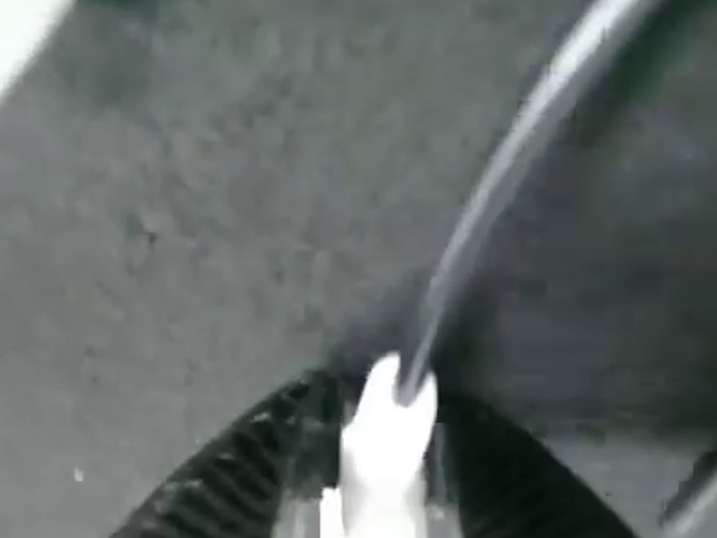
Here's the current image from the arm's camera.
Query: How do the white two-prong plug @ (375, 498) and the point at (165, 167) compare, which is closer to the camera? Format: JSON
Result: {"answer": "point at (165, 167)"}
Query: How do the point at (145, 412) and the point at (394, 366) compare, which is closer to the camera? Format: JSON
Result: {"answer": "point at (394, 366)"}
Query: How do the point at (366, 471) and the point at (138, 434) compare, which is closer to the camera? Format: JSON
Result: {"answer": "point at (366, 471)"}
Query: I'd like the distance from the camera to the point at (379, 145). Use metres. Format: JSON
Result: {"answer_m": 0.089}
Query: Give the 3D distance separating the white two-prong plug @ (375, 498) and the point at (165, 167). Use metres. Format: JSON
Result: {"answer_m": 0.055}
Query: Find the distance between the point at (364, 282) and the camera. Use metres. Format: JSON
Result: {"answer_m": 0.107}
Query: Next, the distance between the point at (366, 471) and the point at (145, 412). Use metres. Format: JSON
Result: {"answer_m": 0.051}
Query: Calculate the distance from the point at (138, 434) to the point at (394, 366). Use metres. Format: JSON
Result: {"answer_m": 0.067}
